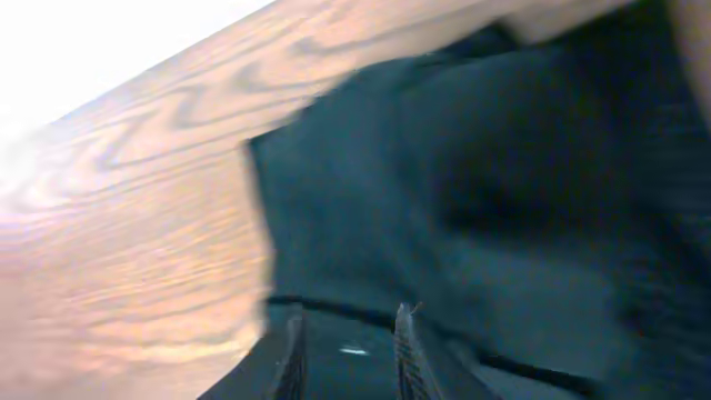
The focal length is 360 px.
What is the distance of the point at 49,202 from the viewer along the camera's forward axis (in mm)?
488

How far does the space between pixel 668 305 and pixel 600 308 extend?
3.3 centimetres

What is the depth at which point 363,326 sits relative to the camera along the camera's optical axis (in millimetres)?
278

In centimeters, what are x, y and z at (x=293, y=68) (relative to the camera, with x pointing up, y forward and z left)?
(12.6, 35.0, 5.7)

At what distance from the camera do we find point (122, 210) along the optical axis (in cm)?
42.3

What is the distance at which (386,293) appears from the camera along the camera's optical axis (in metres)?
0.276

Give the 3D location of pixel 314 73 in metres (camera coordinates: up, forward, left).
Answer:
(0.117, 0.339, 0.035)

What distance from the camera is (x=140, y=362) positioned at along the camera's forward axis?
0.374 m

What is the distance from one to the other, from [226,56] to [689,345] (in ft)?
1.460

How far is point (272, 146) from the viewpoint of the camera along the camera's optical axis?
1.118ft

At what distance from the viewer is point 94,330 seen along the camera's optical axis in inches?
16.17

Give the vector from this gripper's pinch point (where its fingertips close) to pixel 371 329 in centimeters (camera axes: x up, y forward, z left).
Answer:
(-6.5, 18.0, -1.5)

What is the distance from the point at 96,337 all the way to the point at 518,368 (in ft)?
1.444

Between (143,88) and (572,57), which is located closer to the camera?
(572,57)

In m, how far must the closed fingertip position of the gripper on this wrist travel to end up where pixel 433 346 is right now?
0.030

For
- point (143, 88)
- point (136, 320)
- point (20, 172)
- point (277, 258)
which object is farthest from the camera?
point (20, 172)

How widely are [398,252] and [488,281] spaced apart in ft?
0.219

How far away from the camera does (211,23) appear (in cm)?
39.4

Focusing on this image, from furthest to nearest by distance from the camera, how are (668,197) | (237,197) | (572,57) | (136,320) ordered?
(136,320), (237,197), (572,57), (668,197)

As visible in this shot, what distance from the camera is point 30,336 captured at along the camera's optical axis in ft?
1.503

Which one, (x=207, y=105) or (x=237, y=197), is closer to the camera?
(x=237, y=197)

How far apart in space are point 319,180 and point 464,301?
0.150m

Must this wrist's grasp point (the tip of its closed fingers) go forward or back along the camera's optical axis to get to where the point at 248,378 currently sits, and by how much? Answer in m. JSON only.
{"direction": "back", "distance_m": 0.037}

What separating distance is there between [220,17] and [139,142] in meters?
0.176

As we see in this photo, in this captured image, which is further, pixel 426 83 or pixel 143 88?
pixel 143 88

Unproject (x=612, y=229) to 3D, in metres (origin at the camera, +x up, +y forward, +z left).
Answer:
(-0.019, 0.220, -0.161)

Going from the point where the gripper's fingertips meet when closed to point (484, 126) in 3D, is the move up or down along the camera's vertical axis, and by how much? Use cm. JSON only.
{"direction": "up", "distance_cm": 8.5}
